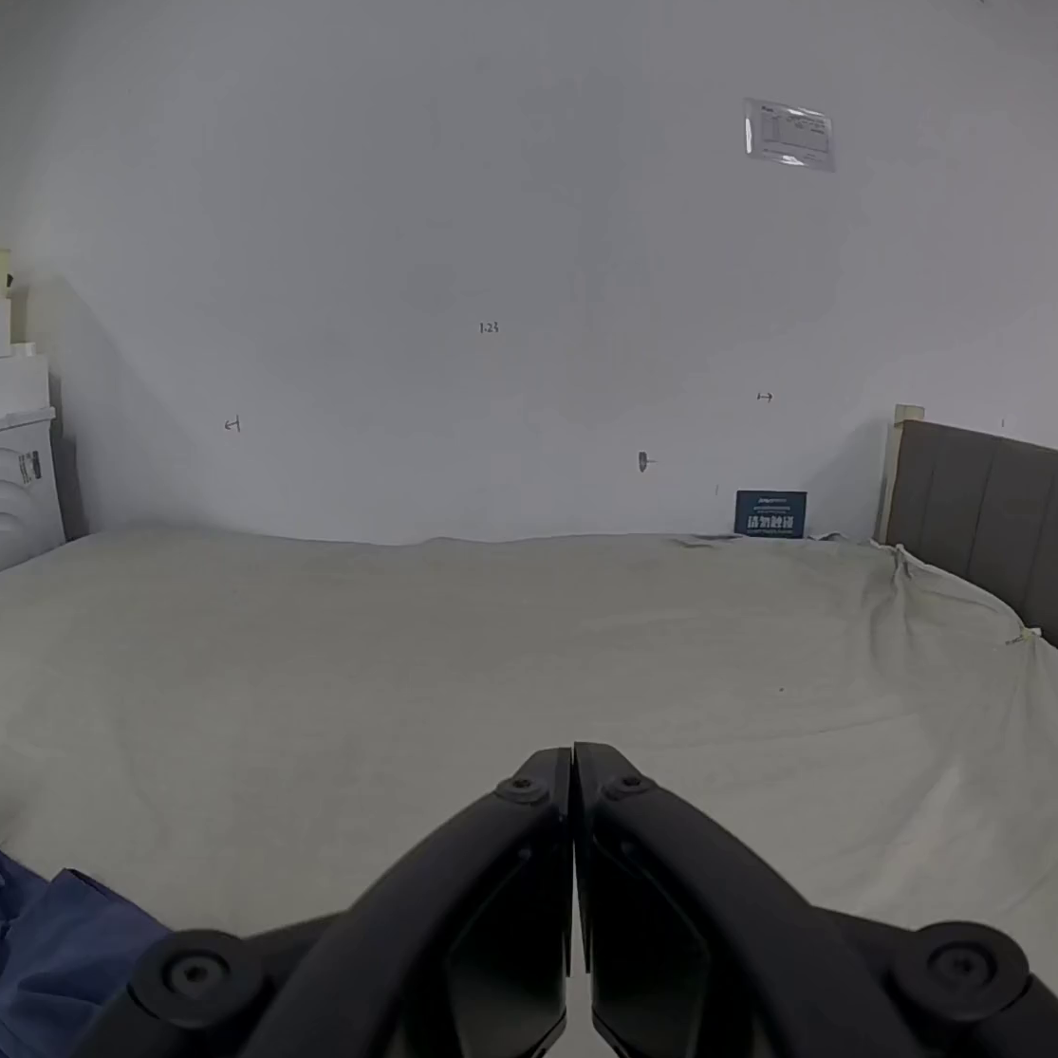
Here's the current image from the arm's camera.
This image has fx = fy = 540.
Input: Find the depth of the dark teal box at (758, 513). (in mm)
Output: 1224
